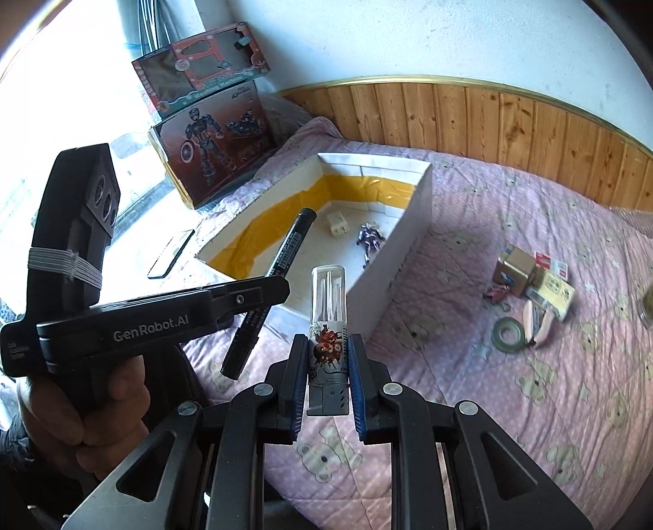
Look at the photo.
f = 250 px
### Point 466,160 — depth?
54.8 cm

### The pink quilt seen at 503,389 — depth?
21.3 cm

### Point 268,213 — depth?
39.6 cm

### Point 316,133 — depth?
78.9 cm

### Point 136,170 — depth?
303.8 cm

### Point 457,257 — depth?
35.6 cm

